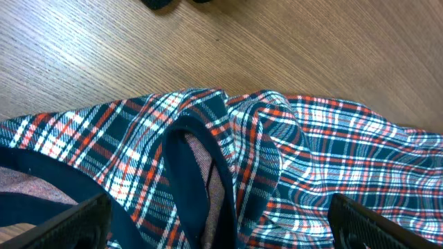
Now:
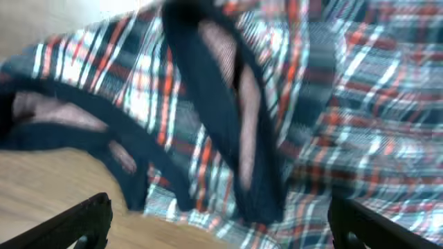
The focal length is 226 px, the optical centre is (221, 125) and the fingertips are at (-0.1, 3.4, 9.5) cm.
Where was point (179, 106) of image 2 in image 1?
[156, 194]
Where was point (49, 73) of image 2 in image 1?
[29, 146]
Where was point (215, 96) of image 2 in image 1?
[192, 194]
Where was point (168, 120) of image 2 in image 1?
[143, 204]
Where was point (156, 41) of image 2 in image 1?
[147, 142]
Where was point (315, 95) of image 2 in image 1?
[262, 194]
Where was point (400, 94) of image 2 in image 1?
[311, 188]
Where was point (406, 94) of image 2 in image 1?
[315, 188]
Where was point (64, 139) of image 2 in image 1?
[26, 213]
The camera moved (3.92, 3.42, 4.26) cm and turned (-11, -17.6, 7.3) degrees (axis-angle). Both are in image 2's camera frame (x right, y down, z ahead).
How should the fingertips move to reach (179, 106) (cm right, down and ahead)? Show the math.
Same point in image 1: (156, 194)
Lens distortion: small
With the camera's turn undone = (156, 194) rotated by (11, 17.6, -7.3) degrees = (234, 150)
Parallax in x = 234 - 179 = 55 px
Pixels from centre = 234 - 221 = 13 px
Depth = (focal length * move right - pixels from centre * move ahead) / parallax = (226 * 3.92 - 13 * 4.26) / 55 = (885.92 - 55.38) / 55 = 830.54 / 55 = 15.1 cm
Right of the camera = (x - centre x) * depth / focal length = (179 - 221) * 15.1 / 226 = -2.8 cm
Down from the camera = (y - centre y) * depth / focal length = (106 - 125) * 15.1 / 226 = -1.3 cm
Offset = (right, down, depth) - fingertips = (-2.8, -1.3, 15.1) - (-0.1, 3.4, 9.5) = (-2.7, -4.7, 5.6) cm
Between the fingers? no
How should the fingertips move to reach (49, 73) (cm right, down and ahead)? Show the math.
Same point in image 1: (29, 146)
Lens distortion: small
With the camera's turn undone = (29, 146) rotated by (11, 17.6, -7.3) degrees = (128, 118)
Parallax in x = 128 - 49 = 79 px
Pixels from centre = 128 - 221 = -93 px
Depth = (focal length * move right - pixels from centre * move ahead) / parallax = (226 * 3.92 - (-93) * 4.26) / 79 = (885.92 - (-396.18)) / 79 = 1282.1 / 79 = 16.2 cm
Right of the camera: about -12.6 cm
Down from the camera: about -3.8 cm
Offset = (right, down, depth) - fingertips = (-12.6, -3.8, 16.2) - (-0.1, 3.4, 9.5) = (-12.5, -7.2, 6.7) cm
Between the fingers? no
